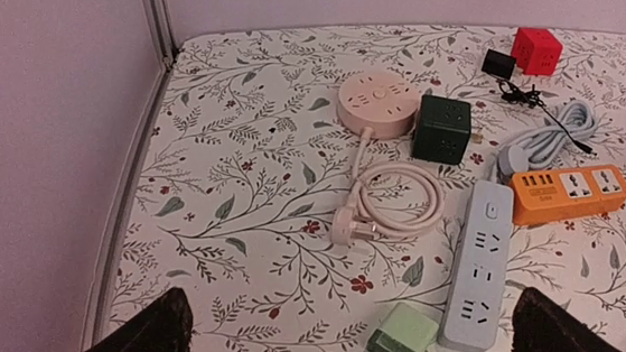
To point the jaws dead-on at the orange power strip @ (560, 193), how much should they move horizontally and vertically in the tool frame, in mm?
Right: 219 millimetres / down: 134 millimetres.

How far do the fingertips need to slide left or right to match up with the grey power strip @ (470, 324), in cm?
Right: 9.3 centimetres.

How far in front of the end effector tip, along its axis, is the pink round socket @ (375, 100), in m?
0.363 metres.

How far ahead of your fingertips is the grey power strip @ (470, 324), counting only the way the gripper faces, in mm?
109 millimetres.

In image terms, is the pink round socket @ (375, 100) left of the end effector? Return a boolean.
False

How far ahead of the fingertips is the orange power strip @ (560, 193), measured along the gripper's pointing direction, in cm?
23.1 centimetres.

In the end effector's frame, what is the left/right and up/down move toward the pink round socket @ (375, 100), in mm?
Right: 27 millimetres / down: 84 millimetres.

